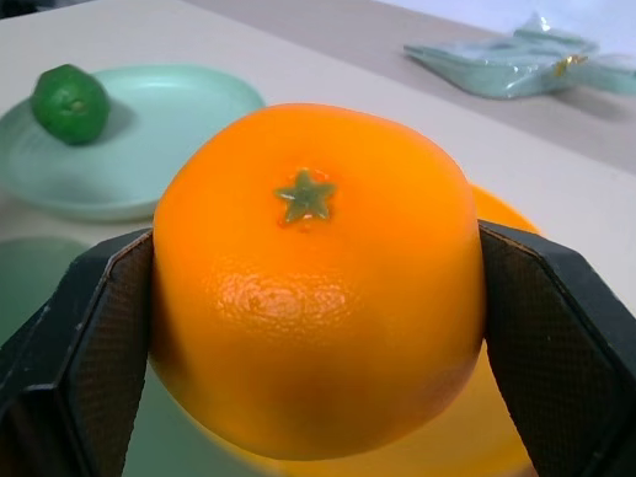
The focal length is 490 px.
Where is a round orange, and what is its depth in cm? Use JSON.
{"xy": [319, 269], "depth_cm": 7.5}
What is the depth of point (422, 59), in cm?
47.9
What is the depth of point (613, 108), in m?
0.400
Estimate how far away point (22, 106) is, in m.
0.376
